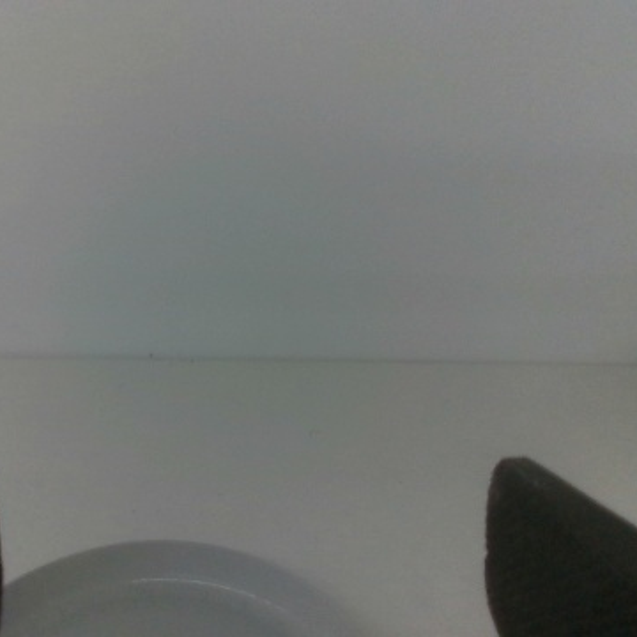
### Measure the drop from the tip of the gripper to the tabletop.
The fingertips are 20.4 cm off the tabletop.

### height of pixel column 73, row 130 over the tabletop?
Pixel column 73, row 130 is 18.4 cm above the tabletop.

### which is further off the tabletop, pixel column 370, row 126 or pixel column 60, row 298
Of pixel column 370, row 126 and pixel column 60, row 298, pixel column 370, row 126 is higher.

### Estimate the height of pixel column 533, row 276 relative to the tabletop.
Measured up from the tabletop, pixel column 533, row 276 is at 7.6 cm.

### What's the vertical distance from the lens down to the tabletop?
The lens's height over the tabletop is 27.8 cm.

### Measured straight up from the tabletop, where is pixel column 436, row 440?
Pixel column 436, row 440 is 0.0 cm above the tabletop.

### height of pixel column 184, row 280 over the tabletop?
Pixel column 184, row 280 is 6.8 cm above the tabletop.

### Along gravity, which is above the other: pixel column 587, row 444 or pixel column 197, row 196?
The one that's higher is pixel column 197, row 196.

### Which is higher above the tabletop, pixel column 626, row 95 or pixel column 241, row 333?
The one that's higher is pixel column 626, row 95.

